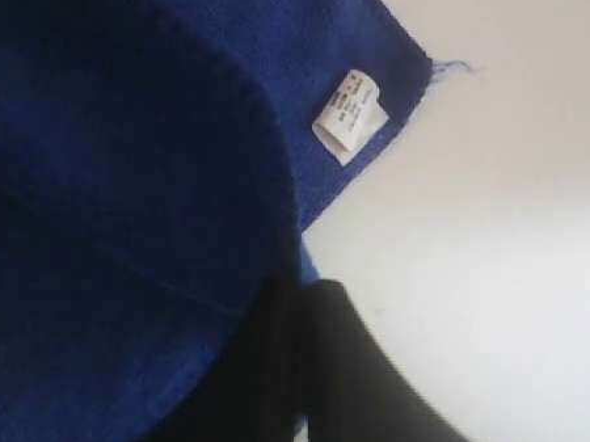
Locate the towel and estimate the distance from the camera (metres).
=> [54, 160], 0.15 metres
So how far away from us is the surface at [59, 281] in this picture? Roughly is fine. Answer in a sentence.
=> Along the camera's viewing axis, the surface at [59, 281] is 0.15 metres out.
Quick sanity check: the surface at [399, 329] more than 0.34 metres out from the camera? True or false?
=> false
